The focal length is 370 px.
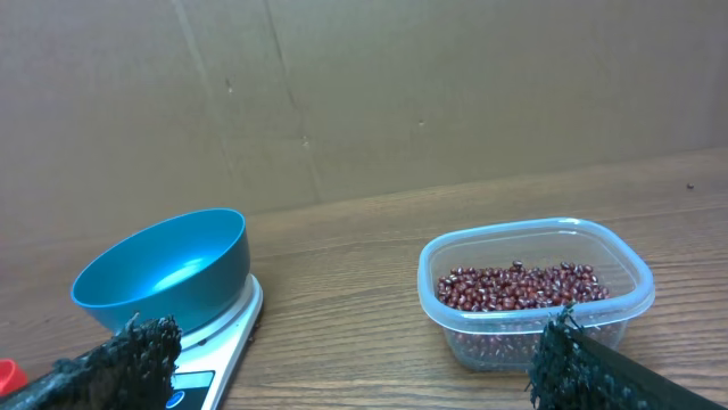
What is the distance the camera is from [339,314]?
38.5cm

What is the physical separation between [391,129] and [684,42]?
40.7cm

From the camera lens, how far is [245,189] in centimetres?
66.4

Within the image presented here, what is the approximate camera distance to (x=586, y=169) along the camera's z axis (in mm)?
563

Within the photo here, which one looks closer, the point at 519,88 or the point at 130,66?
the point at 519,88

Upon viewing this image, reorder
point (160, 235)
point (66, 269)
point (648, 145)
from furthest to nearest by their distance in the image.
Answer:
point (66, 269)
point (648, 145)
point (160, 235)

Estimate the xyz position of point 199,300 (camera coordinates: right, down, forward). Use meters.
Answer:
(-0.144, 0.086, 0.329)

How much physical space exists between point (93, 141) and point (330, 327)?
577 mm

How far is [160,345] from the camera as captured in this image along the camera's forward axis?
8.6cm

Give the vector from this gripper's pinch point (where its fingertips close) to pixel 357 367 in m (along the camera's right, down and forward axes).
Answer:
(-0.003, 0.107, 0.225)

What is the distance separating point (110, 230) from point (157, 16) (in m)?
0.43

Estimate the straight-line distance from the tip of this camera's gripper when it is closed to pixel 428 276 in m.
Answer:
0.22

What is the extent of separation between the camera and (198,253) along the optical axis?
45.0 cm

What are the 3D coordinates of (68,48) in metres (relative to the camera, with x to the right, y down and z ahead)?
(-0.464, -0.246, 0.582)

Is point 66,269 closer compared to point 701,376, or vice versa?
point 701,376

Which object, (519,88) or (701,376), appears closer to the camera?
(701,376)

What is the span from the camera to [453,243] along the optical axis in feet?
1.10

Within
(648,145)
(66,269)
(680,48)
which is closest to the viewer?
(680,48)

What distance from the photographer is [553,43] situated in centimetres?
50.8

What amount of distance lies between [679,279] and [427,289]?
0.24m

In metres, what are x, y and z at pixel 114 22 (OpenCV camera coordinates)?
(-0.374, -0.275, 0.556)

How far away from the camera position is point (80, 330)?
18.01 inches

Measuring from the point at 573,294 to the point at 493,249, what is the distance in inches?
2.90

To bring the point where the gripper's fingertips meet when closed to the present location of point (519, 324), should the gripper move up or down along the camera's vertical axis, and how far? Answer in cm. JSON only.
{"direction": "down", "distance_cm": 4.3}

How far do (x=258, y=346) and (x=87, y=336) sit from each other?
244 mm

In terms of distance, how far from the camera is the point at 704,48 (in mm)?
491

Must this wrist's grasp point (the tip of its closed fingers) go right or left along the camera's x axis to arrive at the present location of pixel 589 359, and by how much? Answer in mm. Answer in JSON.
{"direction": "right", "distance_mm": 47}
